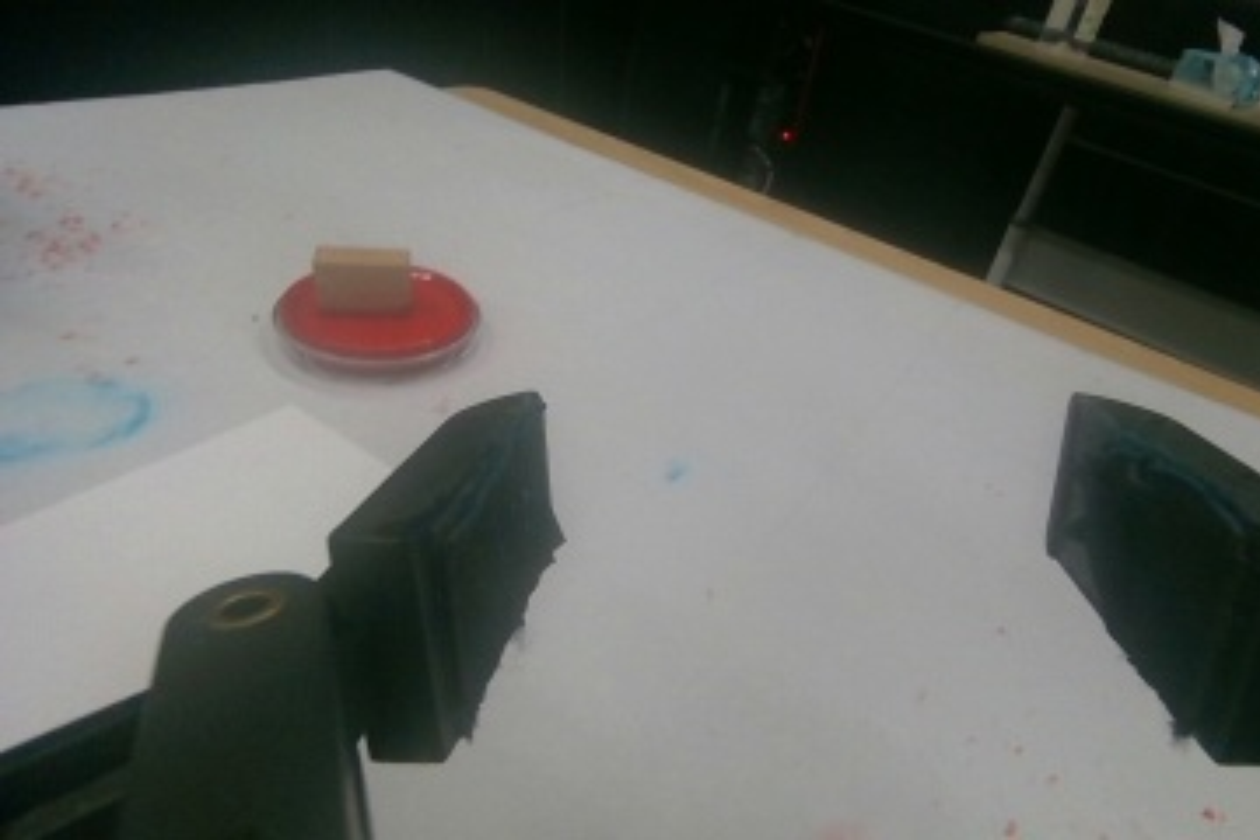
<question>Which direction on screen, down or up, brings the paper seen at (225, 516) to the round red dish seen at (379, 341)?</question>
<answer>Up</answer>
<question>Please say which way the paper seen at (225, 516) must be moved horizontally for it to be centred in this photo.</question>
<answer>Right</answer>
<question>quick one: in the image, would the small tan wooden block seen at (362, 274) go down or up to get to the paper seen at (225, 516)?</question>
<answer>Down</answer>
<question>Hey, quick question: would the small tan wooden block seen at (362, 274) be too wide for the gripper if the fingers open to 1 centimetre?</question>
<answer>Yes</answer>
